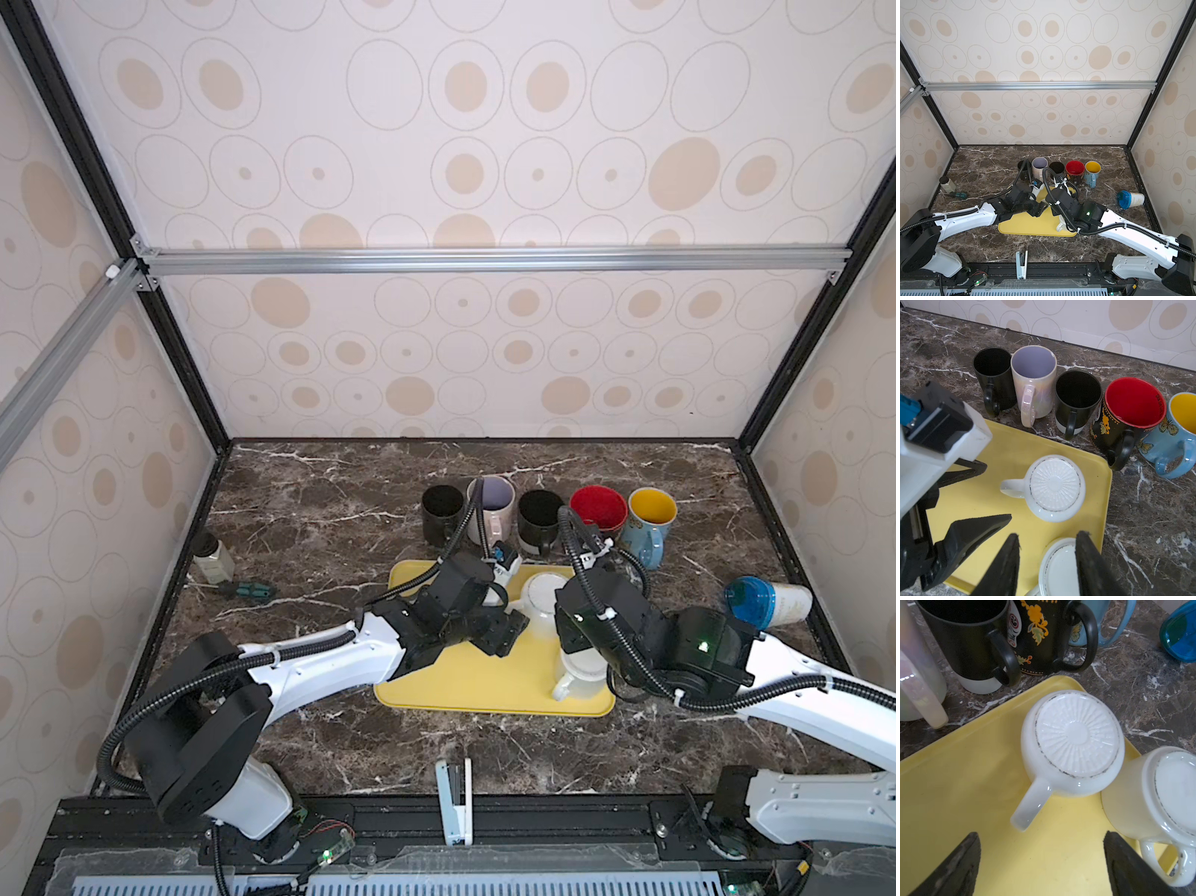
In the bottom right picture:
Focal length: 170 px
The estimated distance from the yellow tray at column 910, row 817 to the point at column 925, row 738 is 3.5 inches.
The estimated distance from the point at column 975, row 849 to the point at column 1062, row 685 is 9.2 inches.
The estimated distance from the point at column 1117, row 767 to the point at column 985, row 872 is 6.3 inches.
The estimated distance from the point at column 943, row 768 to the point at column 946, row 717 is 2.3 inches.
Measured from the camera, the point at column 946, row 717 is 6.8 inches away.
